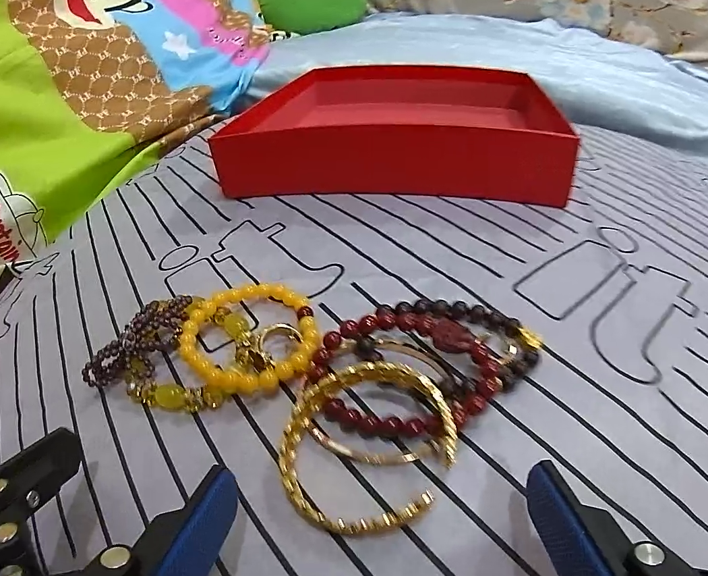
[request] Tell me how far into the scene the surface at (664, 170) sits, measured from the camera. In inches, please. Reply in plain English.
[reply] Along the camera's viewing axis, the surface at (664, 170) is 11.9 in out.
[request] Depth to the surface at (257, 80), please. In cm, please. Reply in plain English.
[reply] The surface at (257, 80) lies at roughly 56.0 cm from the camera.
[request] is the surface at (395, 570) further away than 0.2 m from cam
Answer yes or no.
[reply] No.
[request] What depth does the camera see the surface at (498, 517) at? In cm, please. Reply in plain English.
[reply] The surface at (498, 517) has a depth from the camera of 10.9 cm.
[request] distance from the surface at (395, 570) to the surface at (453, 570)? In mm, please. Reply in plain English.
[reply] The distance separating the surface at (395, 570) and the surface at (453, 570) is roughly 17 mm.
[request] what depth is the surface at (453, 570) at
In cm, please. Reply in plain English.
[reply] Relative to the camera, the surface at (453, 570) sits at a depth of 9.8 cm.
